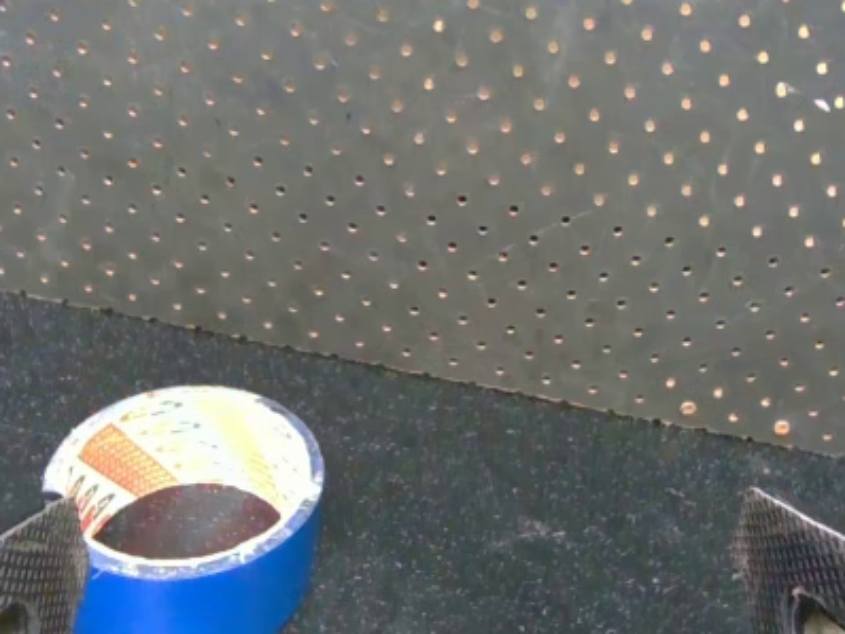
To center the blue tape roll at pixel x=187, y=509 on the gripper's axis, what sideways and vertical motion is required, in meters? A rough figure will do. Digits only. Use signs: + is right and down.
(-0.09, 0.14)
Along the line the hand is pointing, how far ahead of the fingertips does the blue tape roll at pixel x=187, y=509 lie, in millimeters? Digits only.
133
